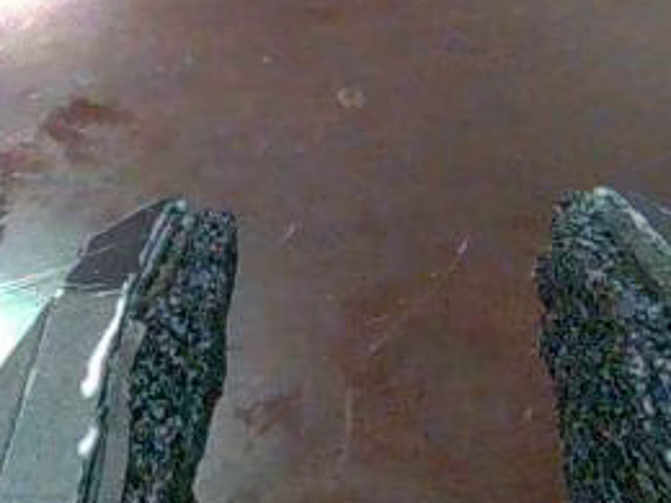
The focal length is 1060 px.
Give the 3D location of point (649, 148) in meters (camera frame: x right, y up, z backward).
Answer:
(0.062, 0.021, -0.212)

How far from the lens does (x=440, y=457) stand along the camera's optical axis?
0.170 meters

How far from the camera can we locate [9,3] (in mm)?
216

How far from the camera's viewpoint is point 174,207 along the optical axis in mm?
105

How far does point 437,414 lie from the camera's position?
0.571 ft

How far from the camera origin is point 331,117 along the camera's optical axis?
210 mm

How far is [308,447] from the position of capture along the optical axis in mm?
169

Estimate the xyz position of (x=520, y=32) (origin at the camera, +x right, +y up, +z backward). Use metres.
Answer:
(0.041, 0.048, -0.231)

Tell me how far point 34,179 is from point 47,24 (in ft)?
0.136

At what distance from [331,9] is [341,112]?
0.101 ft

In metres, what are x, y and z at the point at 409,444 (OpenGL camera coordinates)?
(0.011, -0.030, -0.171)

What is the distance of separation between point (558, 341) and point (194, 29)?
13.6cm

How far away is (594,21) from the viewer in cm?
23.5

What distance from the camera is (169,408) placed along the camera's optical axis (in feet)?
0.282

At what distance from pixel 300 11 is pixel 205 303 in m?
0.139

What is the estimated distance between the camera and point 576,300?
0.330 feet

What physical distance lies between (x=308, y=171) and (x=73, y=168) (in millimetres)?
44

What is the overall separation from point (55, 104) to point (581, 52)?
0.112 m
